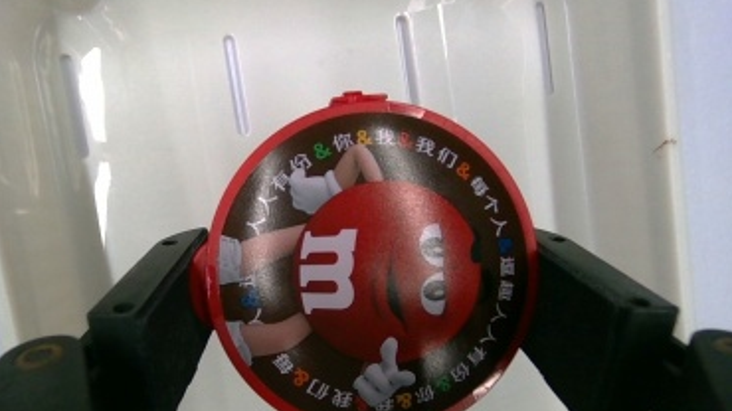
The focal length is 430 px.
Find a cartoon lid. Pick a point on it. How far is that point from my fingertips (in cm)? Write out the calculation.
Where the fingertips would meet: at (355, 248), depth ≈ 11.2 cm
Cartoon lid: at (370, 283), depth ≈ 7.8 cm
Forward = object depth - fingertip depth = 7.8 - 11.2 = -3.4 cm
Right of the fingertips ≈ 0.0 cm
Down from the fingertips ≈ 0.4 cm
Distance = sqrt(forward^2 + right^2 + down^2) = sqrt((-3.4)^2 + 0.0^2 + 0.4^2) = 3.4 cm
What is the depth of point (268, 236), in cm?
7.7
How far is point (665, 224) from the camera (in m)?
0.139
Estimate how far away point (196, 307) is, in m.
0.085
